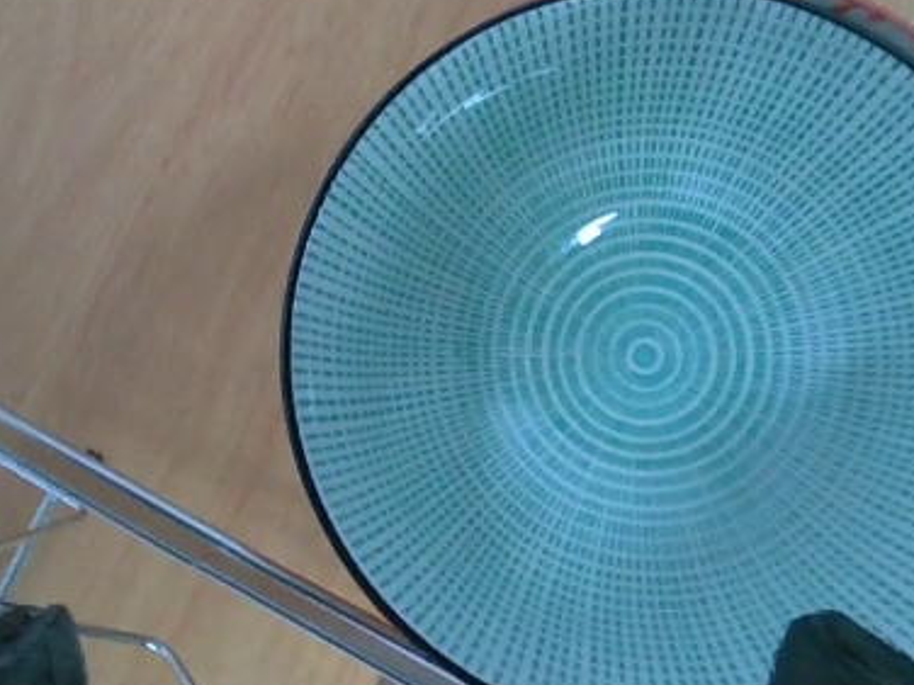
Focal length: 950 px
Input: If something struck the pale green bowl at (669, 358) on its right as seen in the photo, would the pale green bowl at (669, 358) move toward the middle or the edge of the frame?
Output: The middle
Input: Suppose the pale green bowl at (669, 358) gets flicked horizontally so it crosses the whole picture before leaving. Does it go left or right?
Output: Left
